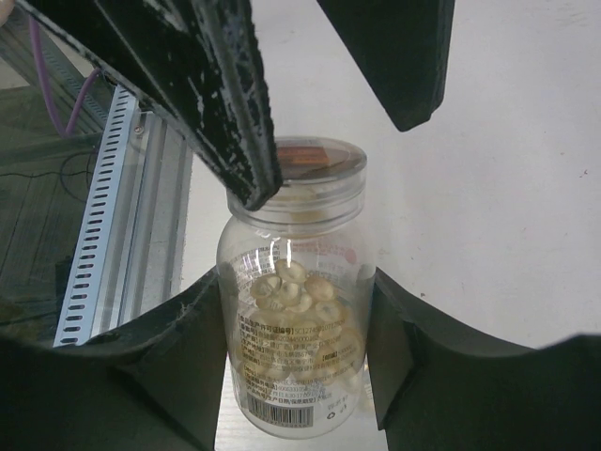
distance from camera to point (553, 29)? 442 mm
How much more distant than point (209, 394) is point (120, 95)? 390 mm
If I'm looking through this camera, how far away is point (519, 87)? 411 mm
Which is farther away in this picture, point (500, 218) or point (21, 175)? point (21, 175)
How far does the camera sit from point (519, 143)? 381 mm
What is the true 3D distance from point (120, 95) to point (519, 143)? 499 mm
Judging from the image, how far is point (500, 218) from point (21, 175)? 1096 mm
How far is point (553, 29) away from point (209, 394)? 556 mm
